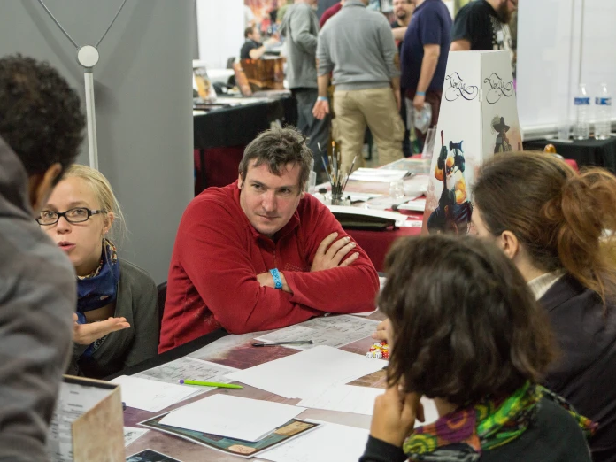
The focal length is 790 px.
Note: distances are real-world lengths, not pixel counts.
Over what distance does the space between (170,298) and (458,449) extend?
1374 millimetres

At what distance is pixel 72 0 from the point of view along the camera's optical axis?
2558mm

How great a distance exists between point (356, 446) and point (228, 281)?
82 cm

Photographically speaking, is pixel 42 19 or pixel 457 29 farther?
pixel 457 29

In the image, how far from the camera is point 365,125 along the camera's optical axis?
21.0 feet

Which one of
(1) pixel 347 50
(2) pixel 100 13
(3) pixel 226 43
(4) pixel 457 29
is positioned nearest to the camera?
(2) pixel 100 13

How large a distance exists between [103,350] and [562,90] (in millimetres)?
4303

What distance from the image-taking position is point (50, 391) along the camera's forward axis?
0.81 meters

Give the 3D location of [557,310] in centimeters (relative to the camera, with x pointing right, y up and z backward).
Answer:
(48, -15, -153)

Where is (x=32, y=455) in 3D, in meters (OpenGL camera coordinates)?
(-0.28, -0.23, -0.80)

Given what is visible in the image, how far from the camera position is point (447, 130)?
93.3 inches

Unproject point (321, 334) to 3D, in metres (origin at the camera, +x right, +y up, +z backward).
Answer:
(0.04, -0.28, -2.13)

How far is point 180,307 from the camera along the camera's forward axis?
2.28 m

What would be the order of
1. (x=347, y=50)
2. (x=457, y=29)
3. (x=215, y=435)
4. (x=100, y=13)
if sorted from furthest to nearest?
(x=347, y=50) > (x=457, y=29) > (x=100, y=13) > (x=215, y=435)

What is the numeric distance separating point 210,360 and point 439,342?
0.94 meters

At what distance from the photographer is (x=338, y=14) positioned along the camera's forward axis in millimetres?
6036

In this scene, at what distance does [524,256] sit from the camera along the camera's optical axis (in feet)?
5.32

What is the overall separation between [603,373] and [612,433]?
0.13 meters

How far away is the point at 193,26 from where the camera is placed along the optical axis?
3.06 m

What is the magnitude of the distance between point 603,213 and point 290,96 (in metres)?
6.03

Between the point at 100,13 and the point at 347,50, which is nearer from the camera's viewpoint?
the point at 100,13

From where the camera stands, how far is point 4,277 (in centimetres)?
78

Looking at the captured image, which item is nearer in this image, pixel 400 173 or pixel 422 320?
pixel 422 320
